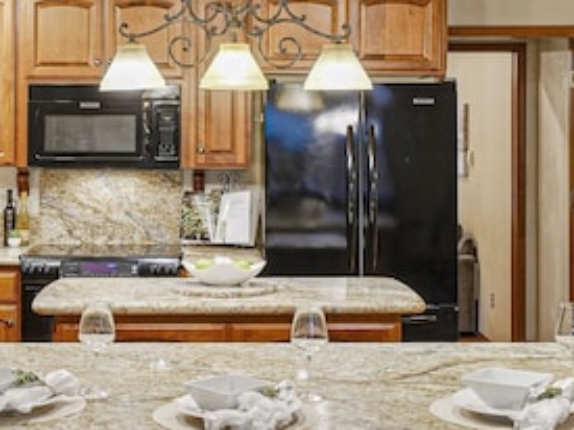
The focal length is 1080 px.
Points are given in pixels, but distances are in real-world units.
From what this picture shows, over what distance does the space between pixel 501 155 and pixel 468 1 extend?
2283 millimetres

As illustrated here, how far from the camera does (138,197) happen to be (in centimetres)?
593

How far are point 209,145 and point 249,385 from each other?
3.39m

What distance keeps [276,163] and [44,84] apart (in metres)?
1.31

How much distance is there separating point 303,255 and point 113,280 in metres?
1.22

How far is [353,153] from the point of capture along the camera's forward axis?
5.12 metres

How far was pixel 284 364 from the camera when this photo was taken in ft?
9.18

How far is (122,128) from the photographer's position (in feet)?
18.0

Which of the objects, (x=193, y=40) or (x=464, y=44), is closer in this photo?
(x=193, y=40)

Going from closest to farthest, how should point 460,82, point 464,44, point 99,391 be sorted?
point 99,391
point 464,44
point 460,82

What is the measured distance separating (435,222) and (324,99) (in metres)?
0.79

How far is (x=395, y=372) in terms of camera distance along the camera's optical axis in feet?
8.88

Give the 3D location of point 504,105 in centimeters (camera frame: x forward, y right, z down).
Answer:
(791, 158, -80)

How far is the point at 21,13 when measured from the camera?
5.47m

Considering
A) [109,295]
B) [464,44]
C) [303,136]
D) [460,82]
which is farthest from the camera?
[460,82]

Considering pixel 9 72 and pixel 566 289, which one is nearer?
pixel 9 72

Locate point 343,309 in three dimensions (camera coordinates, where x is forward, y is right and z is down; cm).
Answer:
(376, 19, 33)

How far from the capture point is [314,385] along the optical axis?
2.55m

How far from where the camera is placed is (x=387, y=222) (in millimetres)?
5149

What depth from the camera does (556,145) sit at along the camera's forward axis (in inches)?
286

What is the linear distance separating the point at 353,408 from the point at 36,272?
10.4ft

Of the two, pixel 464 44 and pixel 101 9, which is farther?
pixel 464 44

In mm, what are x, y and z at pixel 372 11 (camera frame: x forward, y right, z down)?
(5426, 432, -1029)
